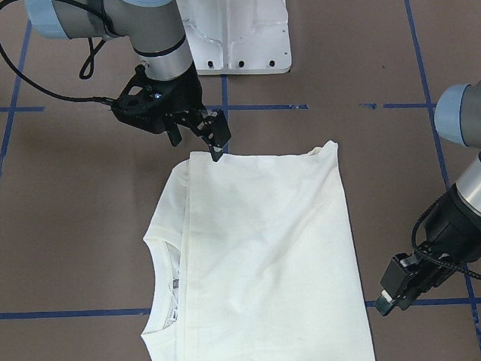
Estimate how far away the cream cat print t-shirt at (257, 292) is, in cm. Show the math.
Edge pixels: (152, 309), (362, 275)
Actual size ≈ 34.1 cm
Size in the image = √((362 - 152)² + (309 - 275)²) = 213 px
Focal length ≈ 520 px
Distance = focal length · actual size / size in the image = 520 · 34.1 / 213 = 83.2 cm
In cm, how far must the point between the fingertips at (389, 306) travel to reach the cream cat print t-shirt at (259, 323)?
22.3
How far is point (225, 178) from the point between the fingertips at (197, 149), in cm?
7.1
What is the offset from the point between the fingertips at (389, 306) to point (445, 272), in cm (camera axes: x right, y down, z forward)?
5.3, -4.9, -5.6
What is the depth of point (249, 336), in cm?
80.5
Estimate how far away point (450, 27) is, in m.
1.120
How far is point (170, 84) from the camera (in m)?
0.731
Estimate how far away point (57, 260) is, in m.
0.852
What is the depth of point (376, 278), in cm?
87.3
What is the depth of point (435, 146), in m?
0.982
